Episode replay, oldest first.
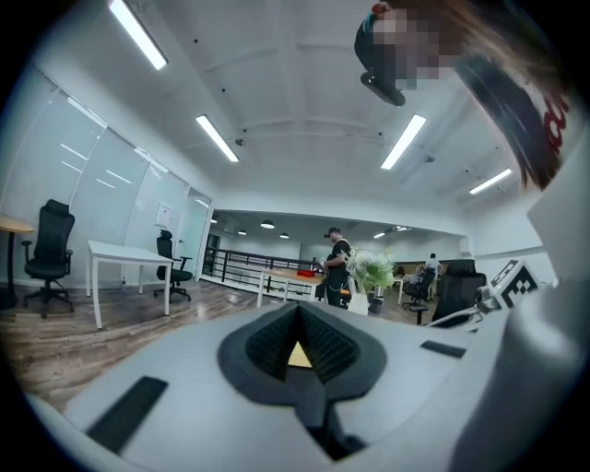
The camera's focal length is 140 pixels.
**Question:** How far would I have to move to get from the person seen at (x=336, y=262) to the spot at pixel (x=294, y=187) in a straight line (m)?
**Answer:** I'd say 2.29 m.

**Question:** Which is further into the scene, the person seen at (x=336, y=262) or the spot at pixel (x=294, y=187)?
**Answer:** That would be the spot at pixel (x=294, y=187).

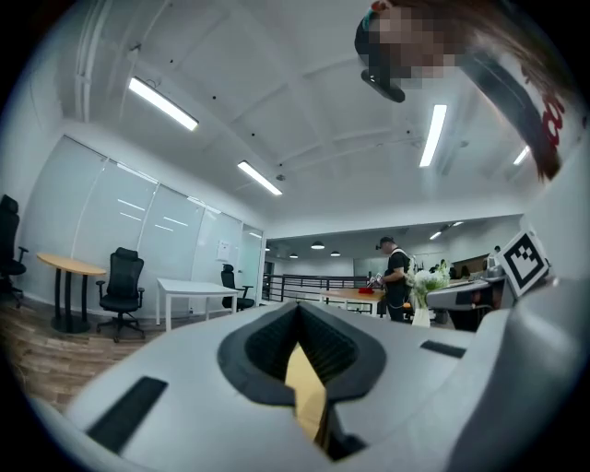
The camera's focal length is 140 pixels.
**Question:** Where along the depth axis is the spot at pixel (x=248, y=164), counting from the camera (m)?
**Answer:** That's 2.13 m.

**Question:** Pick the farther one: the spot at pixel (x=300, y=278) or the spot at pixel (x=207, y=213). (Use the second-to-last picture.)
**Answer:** The spot at pixel (x=207, y=213) is further away.

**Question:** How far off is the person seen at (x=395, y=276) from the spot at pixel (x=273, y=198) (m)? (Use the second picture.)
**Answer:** Looks like 4.03 m.

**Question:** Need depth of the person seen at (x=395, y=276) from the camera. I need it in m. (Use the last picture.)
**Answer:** 1.49 m, roughly.

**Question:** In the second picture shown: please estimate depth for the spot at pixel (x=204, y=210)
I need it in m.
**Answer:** The depth is 2.59 m.

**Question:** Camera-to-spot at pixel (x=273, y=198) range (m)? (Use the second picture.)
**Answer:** Somewhere near 4.51 m.

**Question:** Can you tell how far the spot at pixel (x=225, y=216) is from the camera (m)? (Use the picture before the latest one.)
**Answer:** 4.81 m or so.

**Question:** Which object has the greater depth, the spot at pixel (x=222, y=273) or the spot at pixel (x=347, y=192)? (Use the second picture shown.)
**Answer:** The spot at pixel (x=347, y=192) is further away.

